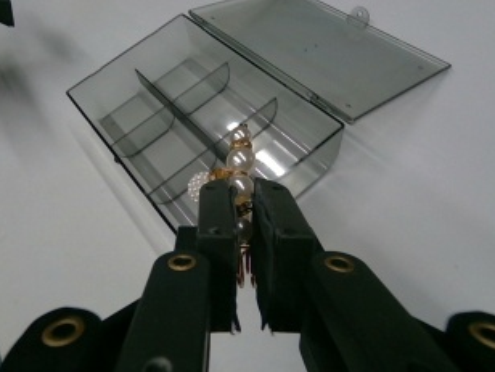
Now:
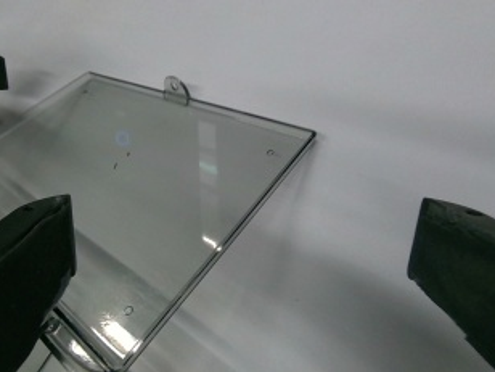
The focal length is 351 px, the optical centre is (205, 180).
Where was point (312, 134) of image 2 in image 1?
[448, 65]
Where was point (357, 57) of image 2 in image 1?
[491, 32]
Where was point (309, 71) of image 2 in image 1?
[456, 31]
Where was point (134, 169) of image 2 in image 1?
[320, 55]
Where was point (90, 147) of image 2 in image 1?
[285, 33]
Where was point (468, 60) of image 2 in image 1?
out of view
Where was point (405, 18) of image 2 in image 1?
out of view
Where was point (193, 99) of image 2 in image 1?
[370, 25]
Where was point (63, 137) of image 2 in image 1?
[261, 22]
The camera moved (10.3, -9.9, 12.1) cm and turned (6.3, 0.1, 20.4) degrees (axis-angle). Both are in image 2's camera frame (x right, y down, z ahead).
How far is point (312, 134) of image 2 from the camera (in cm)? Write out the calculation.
Same point in image 1: (448, 65)
Lens distortion: small
Without the rotation = (448, 65) rotated by (-6.3, -0.1, -20.4) degrees = (391, 33)
Disparity in y = 33 - 134 = -101 px
Pixels from centre = 33 - 180 = -147 px
Depth = (focal length · move down - pixels from centre · move ahead) / disparity = (351 · (-9.9) - (-147) · 12.1) / (-101) = (-3474.9 - (-1778.7)) / (-101) = -1696.2 / (-101) = 16.8 cm
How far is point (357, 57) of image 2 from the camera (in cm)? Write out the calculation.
Same point in image 1: (491, 32)
Lens distortion: small
Without the rotation = (491, 32) rotated by (-6.3, -0.1, -20.4) degrees = (416, -9)
Disparity in y = -9 - 57 = -66 px
Pixels from centre = -9 - 180 = -189 px
Depth = (focal length · move down - pixels from centre · move ahead) / disparity = (351 · (-9.9) - (-189) · 12.1) / (-66) = (-3474.9 - (-2286.9)) / (-66) = -1188 / (-66) = 18.0 cm
